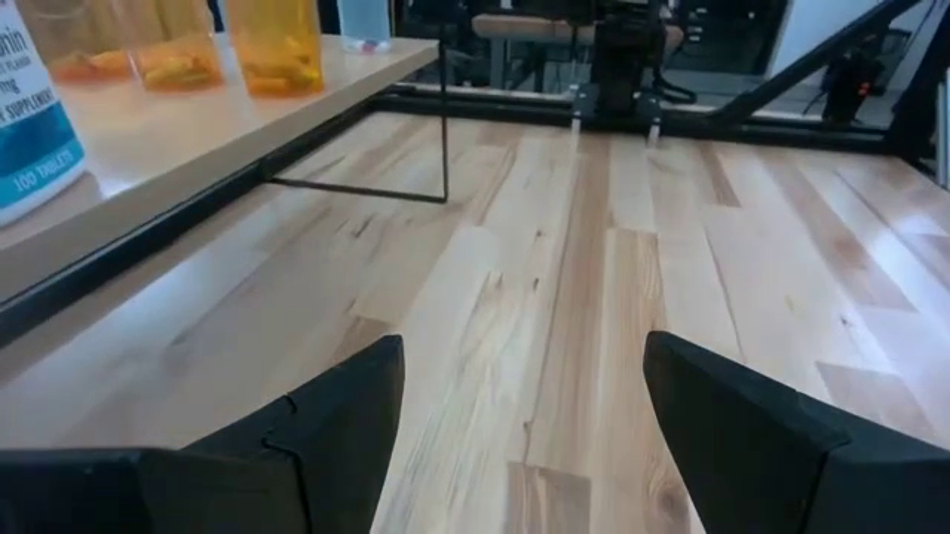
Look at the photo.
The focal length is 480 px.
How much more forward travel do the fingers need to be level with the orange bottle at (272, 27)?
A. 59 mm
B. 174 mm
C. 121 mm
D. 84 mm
B. 174 mm
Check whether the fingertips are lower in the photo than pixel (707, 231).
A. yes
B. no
A. yes
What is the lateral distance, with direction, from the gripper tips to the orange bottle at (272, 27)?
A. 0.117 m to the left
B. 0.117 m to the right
A. 0.117 m to the left
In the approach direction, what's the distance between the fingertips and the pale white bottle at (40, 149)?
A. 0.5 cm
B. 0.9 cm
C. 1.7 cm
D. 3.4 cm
D. 3.4 cm
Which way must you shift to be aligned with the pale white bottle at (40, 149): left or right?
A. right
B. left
B. left
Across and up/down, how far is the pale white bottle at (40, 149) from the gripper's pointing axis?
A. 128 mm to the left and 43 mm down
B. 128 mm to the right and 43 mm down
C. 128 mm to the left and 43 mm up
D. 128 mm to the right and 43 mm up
C. 128 mm to the left and 43 mm up
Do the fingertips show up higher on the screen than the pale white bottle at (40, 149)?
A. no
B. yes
A. no
